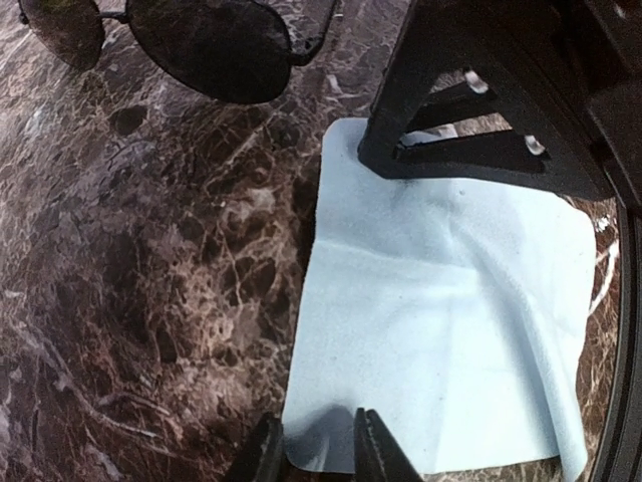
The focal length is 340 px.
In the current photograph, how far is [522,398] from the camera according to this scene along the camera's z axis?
0.340 ft

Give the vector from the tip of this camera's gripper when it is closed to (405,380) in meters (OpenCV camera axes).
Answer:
(0.028, -0.009, 0.011)

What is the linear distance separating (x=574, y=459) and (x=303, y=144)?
6.69 inches

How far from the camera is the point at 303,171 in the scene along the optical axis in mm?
122

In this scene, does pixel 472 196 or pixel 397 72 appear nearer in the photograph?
pixel 397 72

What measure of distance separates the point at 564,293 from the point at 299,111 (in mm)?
133

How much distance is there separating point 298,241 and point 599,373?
0.146 m

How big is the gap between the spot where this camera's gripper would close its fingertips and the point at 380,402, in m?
0.021

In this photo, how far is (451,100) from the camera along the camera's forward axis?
10.5cm

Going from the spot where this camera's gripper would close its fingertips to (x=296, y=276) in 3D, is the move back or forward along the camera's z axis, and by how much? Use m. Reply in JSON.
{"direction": "forward", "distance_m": 0.018}

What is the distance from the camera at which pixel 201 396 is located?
96 millimetres

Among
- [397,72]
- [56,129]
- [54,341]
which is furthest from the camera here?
[56,129]

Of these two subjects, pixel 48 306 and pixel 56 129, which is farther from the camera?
pixel 56 129

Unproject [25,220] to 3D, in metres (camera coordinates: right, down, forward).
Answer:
(-0.115, -0.009, 0.105)

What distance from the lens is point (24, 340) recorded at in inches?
3.63

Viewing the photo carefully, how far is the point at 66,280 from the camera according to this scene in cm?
10.1

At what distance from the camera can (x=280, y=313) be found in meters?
0.106

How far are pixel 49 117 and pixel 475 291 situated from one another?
0.194 meters

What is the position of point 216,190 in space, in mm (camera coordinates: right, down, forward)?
(-34, -18, 116)

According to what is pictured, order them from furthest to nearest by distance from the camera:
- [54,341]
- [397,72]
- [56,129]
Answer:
[56,129] → [54,341] → [397,72]

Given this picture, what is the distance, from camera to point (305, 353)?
10.3 cm

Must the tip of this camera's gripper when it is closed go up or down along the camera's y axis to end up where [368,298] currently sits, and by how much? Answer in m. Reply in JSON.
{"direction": "up", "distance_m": 0.036}

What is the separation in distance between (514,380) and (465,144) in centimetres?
8.6

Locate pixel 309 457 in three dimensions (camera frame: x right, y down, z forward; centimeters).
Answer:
(-0.1, 6.7, 9.3)

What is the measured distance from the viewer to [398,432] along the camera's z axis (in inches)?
3.86

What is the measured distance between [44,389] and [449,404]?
0.142 meters

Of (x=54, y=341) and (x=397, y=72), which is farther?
(x=54, y=341)
